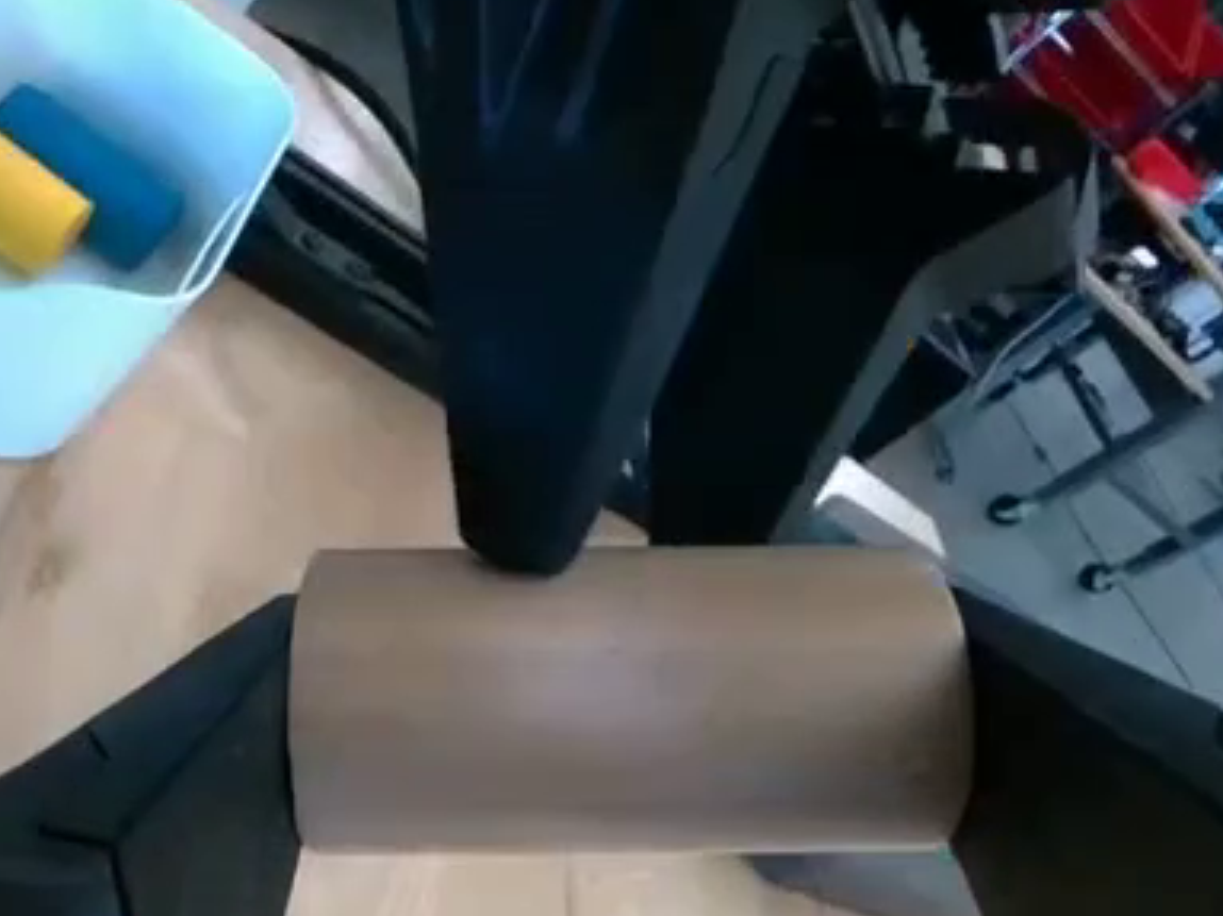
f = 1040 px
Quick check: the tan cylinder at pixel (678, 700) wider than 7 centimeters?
no

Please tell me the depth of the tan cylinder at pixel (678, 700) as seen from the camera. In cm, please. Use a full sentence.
The distance from the camera to the tan cylinder at pixel (678, 700) is 9 centimeters.

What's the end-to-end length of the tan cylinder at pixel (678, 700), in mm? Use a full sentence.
A ruler laid along the tan cylinder at pixel (678, 700) would read about 60 millimeters.

